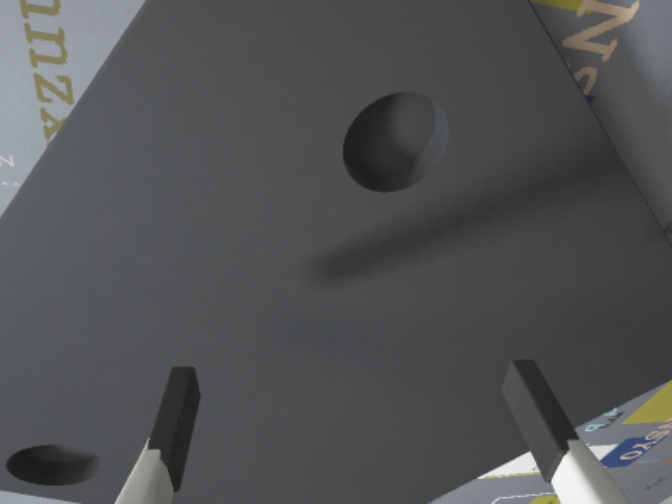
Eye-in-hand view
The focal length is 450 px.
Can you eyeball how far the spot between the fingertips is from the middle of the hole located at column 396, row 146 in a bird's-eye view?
4.2 cm
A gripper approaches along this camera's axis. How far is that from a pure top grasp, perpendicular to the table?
42 degrees
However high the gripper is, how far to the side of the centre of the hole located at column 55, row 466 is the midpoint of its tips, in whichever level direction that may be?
11.1 cm
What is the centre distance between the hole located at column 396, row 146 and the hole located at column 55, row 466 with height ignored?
14.6 cm
